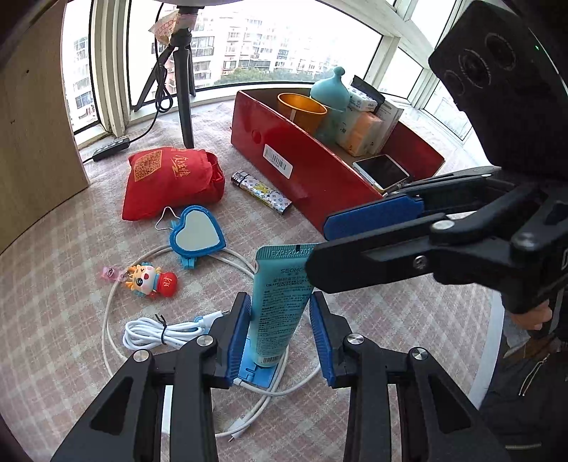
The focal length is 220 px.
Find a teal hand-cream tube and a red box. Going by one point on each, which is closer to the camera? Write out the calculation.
Teal hand-cream tube: pixel (279, 302), depth: about 11.1 cm
Red box: pixel (302, 167), depth: about 22.2 cm
Comparison: 11.1 < 22.2
Closer to the camera: teal hand-cream tube
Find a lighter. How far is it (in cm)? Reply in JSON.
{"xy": [261, 194], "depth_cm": 25.1}
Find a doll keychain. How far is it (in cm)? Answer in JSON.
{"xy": [149, 279], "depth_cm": 15.9}
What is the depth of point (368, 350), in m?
0.070
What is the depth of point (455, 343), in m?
0.204
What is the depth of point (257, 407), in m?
0.135
